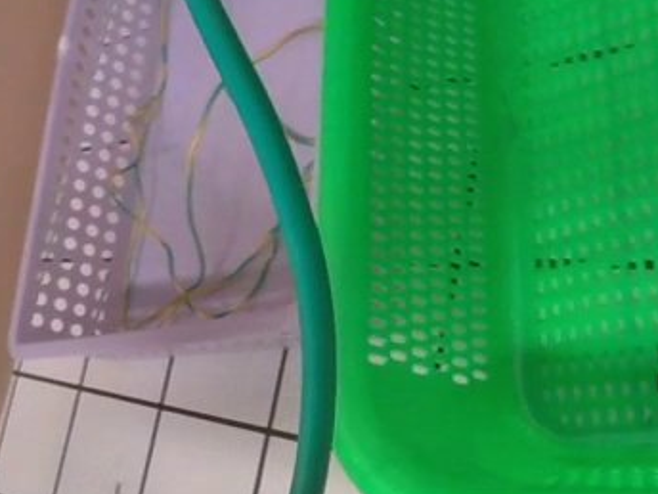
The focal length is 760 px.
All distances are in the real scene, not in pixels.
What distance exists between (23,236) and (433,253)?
50.3 cm

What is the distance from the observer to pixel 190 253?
0.508 m

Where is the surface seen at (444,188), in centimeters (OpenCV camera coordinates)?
(5.1, -2.5, 34.6)

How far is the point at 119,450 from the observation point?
495 mm

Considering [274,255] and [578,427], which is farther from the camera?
[274,255]

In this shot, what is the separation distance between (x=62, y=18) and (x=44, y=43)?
34 mm

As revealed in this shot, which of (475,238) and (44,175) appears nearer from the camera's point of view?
(475,238)

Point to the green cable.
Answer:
[308, 286]

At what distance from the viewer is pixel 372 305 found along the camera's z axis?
300 mm

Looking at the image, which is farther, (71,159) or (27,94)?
(27,94)

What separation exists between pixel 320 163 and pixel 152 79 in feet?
1.071

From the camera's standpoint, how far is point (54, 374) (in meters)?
0.574

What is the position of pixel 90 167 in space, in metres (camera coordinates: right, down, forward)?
(-0.173, -0.058, 0.542)

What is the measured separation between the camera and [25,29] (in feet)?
2.362

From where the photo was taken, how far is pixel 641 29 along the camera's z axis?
1.164 ft

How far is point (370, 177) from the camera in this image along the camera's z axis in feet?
1.034

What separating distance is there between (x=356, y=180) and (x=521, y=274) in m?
0.093

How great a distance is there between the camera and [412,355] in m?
0.304
